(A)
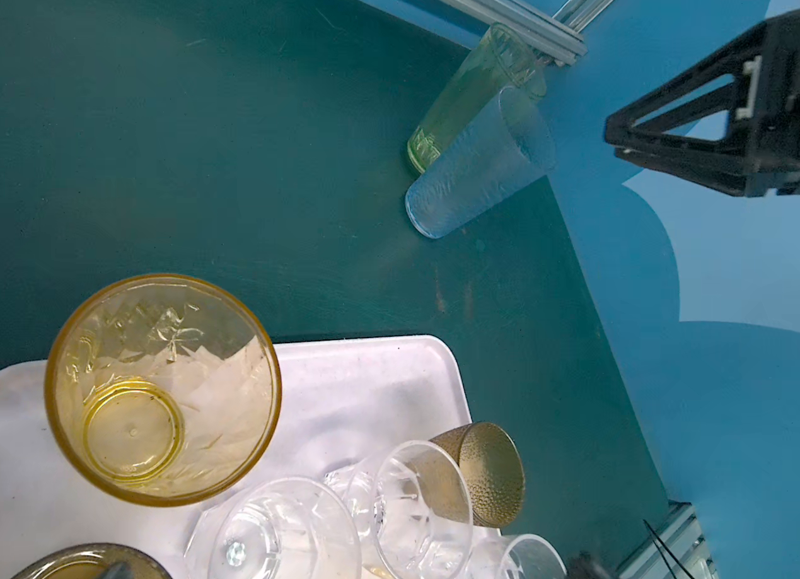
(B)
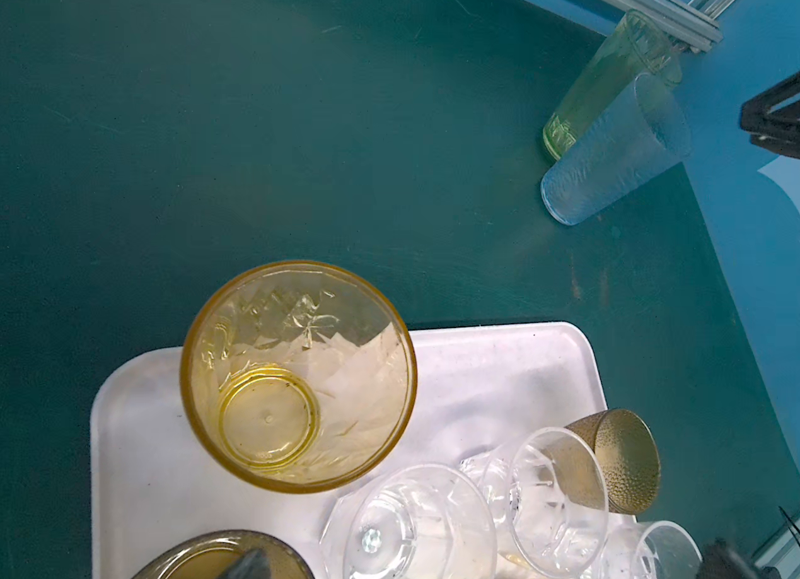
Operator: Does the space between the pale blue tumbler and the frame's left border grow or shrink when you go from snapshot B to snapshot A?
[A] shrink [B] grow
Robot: [A]
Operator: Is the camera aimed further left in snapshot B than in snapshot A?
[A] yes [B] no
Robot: [A]
